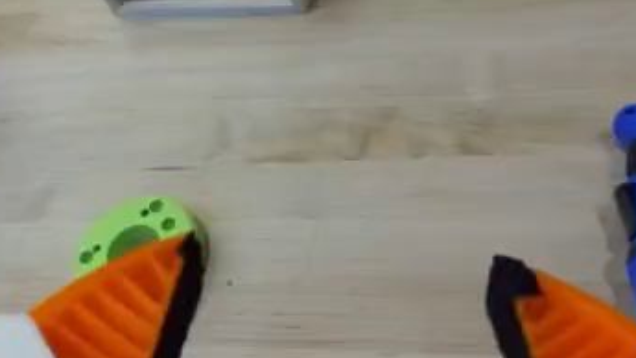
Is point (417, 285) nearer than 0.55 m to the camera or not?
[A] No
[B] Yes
[B]

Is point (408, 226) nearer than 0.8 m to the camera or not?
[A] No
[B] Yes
[B]

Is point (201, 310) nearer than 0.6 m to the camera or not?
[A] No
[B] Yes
[B]

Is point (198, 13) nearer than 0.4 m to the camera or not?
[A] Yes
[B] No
[B]

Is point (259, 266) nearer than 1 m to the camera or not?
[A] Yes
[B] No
[A]

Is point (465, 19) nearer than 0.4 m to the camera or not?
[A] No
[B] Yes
[A]

